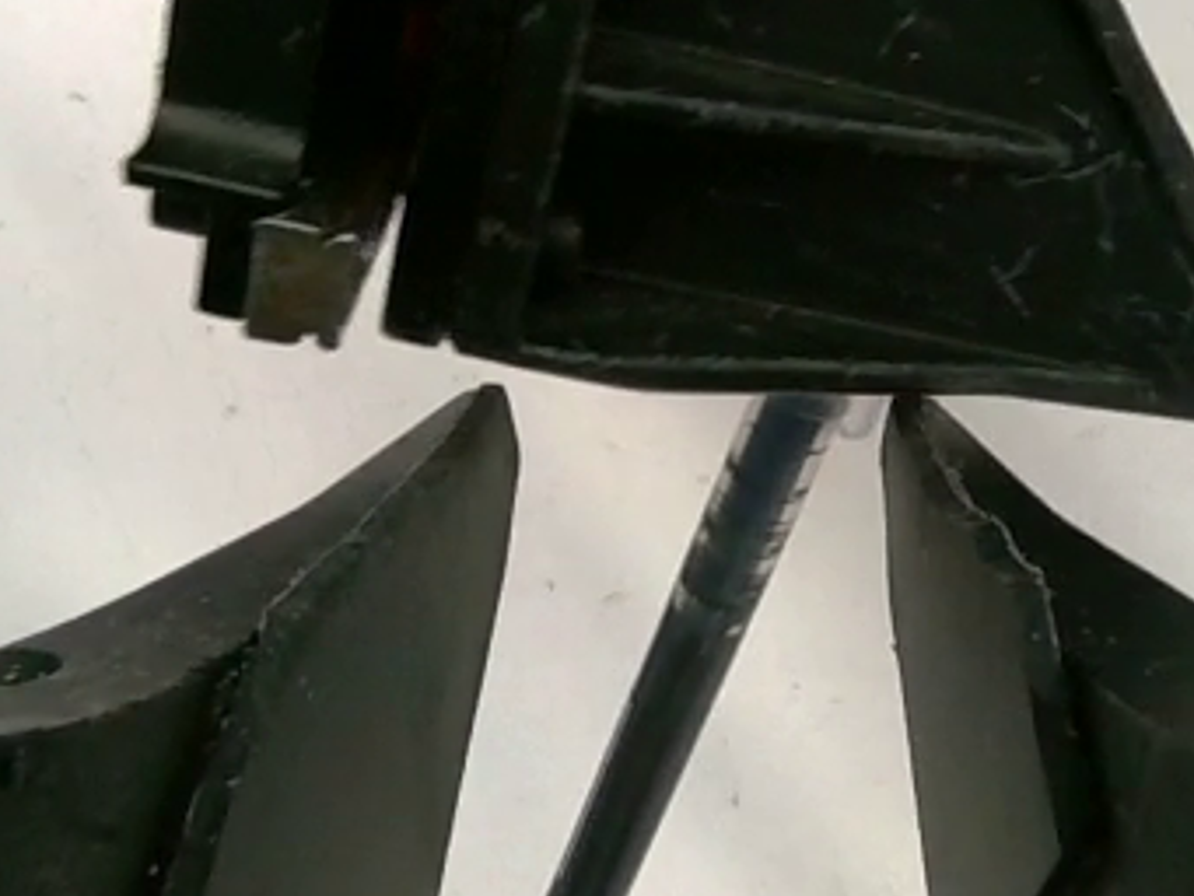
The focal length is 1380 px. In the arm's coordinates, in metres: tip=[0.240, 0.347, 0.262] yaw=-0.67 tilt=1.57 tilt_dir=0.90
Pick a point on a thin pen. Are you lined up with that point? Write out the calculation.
Thin pen: at (660, 747)
Going straight down, the gripper lands at: (695, 428)
Gap right in the picture ≈ -0.007 m
Gap up in the picture ≈ -0.023 m
Picture right, in the arm's axes = (cos(yaw), sin(yaw)) = (cos(-0.67), sin(-0.67)) = (0.784, -0.621)
Picture up, in the arm's axes = (-sin(yaw), cos(yaw)) = (0.621, 0.784)
Move = gap right × picture right + gap up × picture up = -0.007 × (0.784, -0.621) + (-0.023) × (0.621, 0.784) = (-0.020, -0.014) m
Goal = tip + move = (0.240, 0.347) + (-0.020, -0.014) = (0.220, 0.333) m
Distance to move = √((-0.020)² + (-0.014)²) = 0.024 m
Lined up (within 0.02 m)? 0.024 ≥ 0.02, so no
